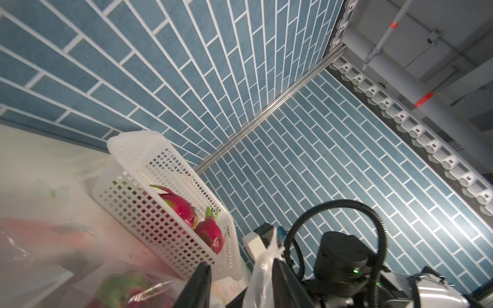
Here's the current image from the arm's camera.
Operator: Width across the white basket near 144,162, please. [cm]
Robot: 32.9cm
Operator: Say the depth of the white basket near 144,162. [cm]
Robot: 48.1cm
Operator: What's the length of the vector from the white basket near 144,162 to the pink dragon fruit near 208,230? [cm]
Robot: 25.7cm
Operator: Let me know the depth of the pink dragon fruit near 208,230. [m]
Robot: 0.399m
